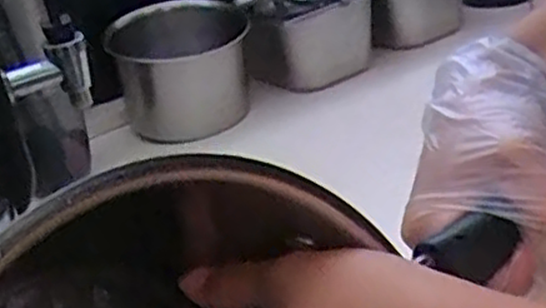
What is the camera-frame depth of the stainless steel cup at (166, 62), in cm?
80.8
